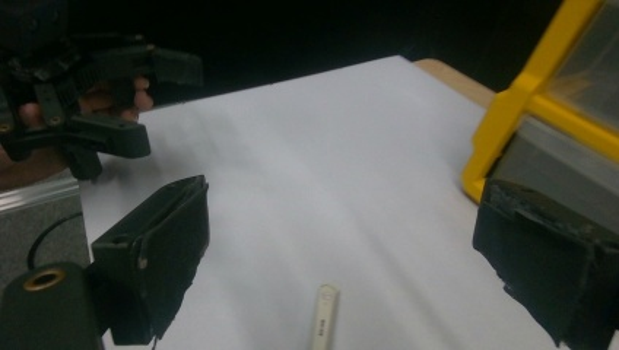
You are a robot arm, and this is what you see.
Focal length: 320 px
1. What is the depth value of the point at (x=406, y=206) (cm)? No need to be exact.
31 cm
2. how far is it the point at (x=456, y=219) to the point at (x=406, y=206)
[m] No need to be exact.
0.05 m
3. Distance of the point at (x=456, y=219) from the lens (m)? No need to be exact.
0.30 m
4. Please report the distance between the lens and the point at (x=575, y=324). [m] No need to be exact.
0.06 m
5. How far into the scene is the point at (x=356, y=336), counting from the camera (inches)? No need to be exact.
9 in
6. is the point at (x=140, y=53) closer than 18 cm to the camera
no
